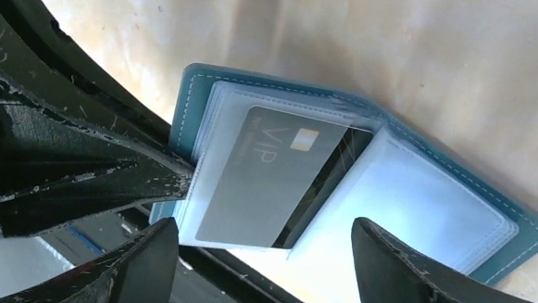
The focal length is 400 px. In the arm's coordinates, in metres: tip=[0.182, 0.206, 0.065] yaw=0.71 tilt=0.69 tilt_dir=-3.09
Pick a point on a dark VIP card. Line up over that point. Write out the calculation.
Dark VIP card: at (295, 152)
Going straight down, the gripper lands at: (315, 182)
Gap right in the picture ≈ -0.005 m
Gap up in the picture ≈ 0.017 m
Picture right, in the arm's axes = (cos(yaw), sin(yaw)) = (cos(0.71), sin(0.71)) = (0.758, 0.652)
Picture up, in the arm's axes = (-sin(yaw), cos(yaw)) = (-0.652, 0.758)
Move = gap right * picture right + gap up * picture up = -0.005 * (0.758, 0.652) + 0.017 * (-0.652, 0.758) = (-0.015, 0.010) m
Target = tip + move = (0.182, 0.206) + (-0.015, 0.010) = (0.167, 0.216) m
Length of the move = sqrt((-0.015)^2 + 0.010^2) = 0.018 m
Lined up before moving (within 0.02 m)? 0.018 < 0.02, so yes
